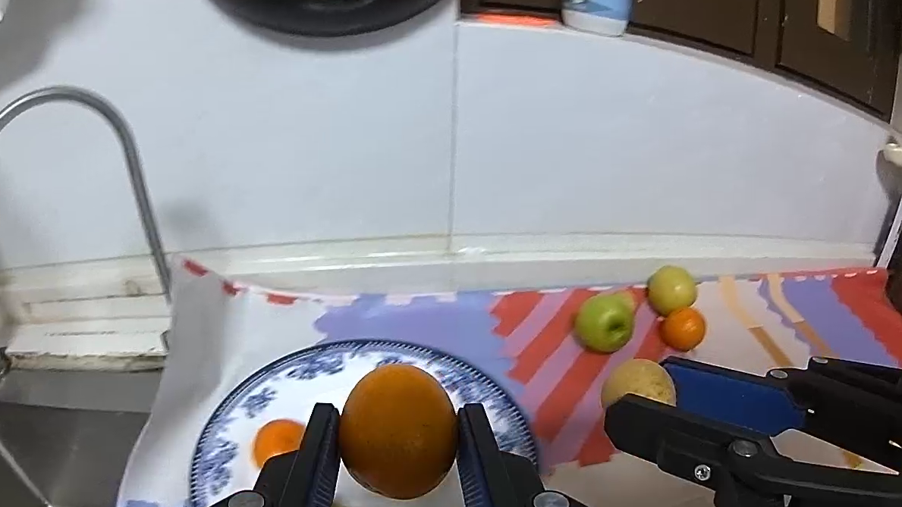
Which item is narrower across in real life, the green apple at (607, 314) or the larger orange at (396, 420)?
larger orange
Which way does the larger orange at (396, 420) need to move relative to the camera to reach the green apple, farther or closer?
farther
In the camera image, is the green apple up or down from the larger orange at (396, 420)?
up
